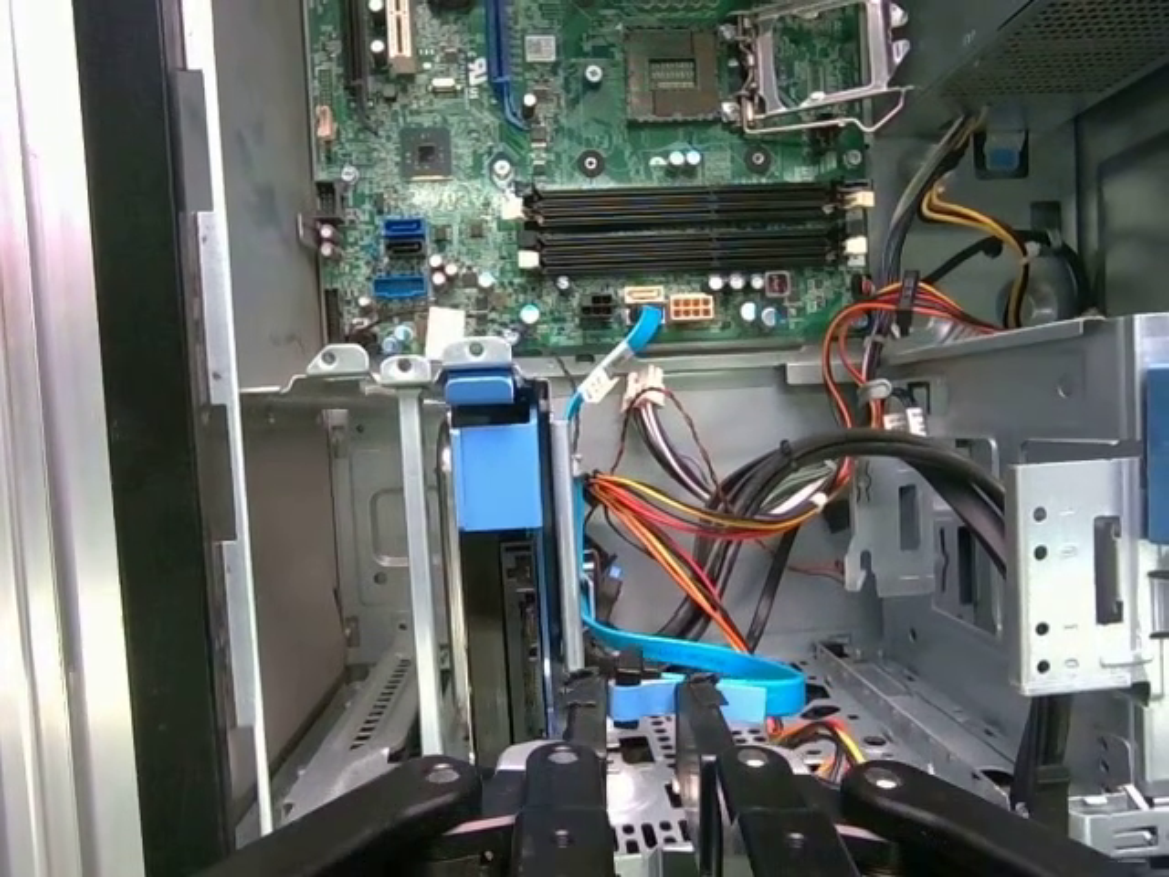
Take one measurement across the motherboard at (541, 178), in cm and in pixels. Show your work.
Real span ≈ 24.3 cm
Edge pixels: (316, 178), (864, 178)
Span in the image = 864 - 316 = 548 px
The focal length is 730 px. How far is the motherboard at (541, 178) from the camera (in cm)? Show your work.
Distance = focal length * real span / span in the image = 730 * 24.3 / 548 = 32.4 cm
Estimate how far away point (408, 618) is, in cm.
33.4
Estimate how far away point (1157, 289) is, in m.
0.298
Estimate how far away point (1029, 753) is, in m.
0.205
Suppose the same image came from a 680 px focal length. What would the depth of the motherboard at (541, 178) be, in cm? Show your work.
Distance = focal length * real span / span in the image = 680 * 24.3 / 548 = 30.2 cm
